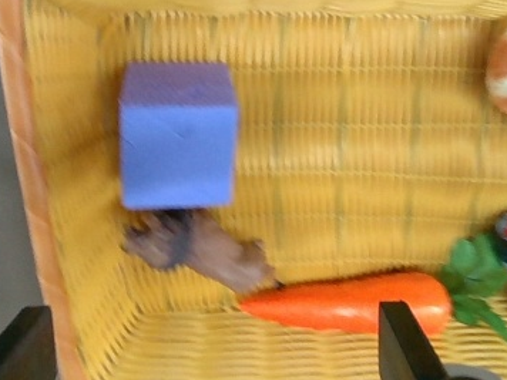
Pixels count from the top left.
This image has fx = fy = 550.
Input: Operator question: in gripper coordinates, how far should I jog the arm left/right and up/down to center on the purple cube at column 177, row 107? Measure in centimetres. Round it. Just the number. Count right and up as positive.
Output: (-3, 5)
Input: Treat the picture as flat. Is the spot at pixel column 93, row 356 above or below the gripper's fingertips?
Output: below
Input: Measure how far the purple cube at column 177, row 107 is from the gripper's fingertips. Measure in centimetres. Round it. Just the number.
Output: 13
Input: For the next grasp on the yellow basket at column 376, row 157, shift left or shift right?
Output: right
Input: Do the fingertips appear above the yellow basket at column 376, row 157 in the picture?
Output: no
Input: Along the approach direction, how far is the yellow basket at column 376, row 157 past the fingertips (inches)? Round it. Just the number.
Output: 8
